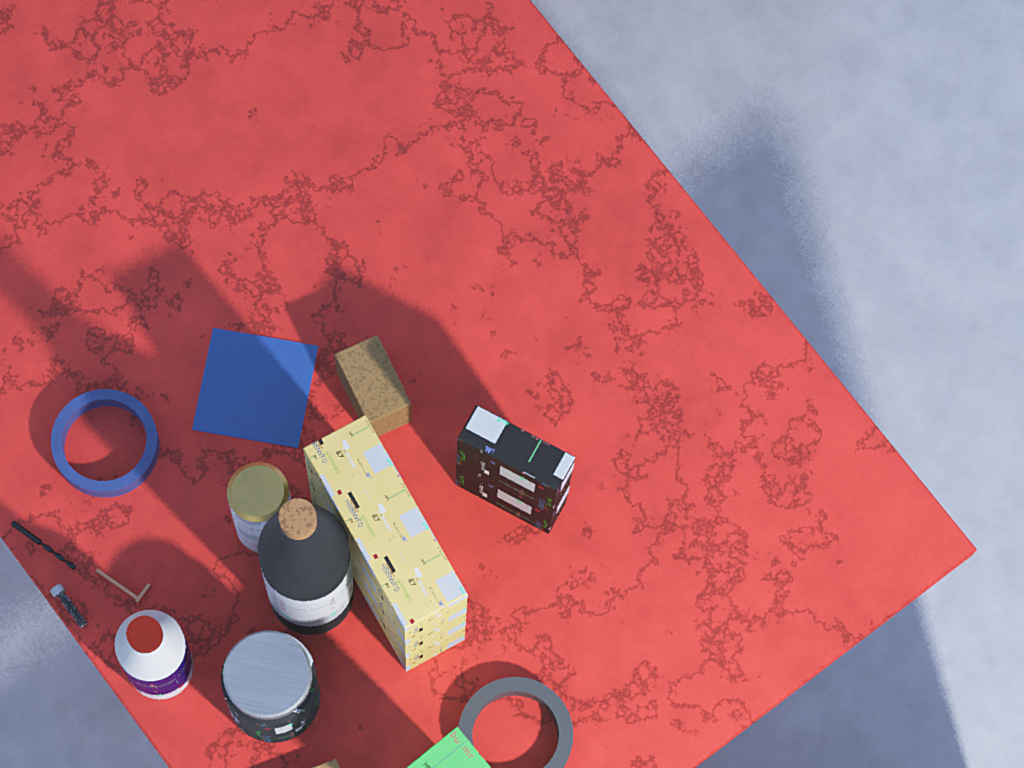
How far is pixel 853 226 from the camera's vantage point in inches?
141.06

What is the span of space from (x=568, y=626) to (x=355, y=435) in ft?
0.989

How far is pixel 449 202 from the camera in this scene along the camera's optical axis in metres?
2.725

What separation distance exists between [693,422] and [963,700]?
90.1cm

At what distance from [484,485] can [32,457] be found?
0.412 meters

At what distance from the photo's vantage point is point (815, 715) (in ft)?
11.217

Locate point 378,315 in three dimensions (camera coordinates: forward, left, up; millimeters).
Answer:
(2693, 123, 63)

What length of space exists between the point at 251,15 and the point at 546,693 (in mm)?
705

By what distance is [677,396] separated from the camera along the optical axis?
268.1 centimetres

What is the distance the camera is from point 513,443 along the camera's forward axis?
2491 mm

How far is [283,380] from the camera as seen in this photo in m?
2.672

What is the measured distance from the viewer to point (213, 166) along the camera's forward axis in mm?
2728

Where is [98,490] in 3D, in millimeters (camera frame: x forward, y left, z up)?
(2617, 369, -95)

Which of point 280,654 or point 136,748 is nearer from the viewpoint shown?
point 280,654

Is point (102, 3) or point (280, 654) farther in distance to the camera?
point (102, 3)

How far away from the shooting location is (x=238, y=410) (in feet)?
8.737

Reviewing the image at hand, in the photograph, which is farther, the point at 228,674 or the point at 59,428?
the point at 59,428
